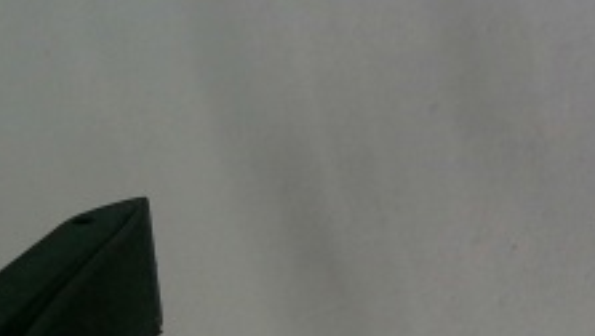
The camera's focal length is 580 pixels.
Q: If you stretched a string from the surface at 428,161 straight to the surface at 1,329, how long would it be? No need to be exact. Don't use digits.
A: Four inches.
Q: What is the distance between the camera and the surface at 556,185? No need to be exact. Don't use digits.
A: Six inches.
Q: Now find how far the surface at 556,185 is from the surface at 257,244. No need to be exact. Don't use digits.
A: Three inches.
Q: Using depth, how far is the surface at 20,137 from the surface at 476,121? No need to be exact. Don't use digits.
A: Five inches.
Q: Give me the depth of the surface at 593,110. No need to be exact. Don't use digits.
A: Six inches.
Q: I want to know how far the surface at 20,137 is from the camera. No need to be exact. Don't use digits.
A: Six inches.
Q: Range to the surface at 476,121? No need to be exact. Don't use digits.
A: Six inches.
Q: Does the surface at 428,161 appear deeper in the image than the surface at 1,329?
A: Yes.
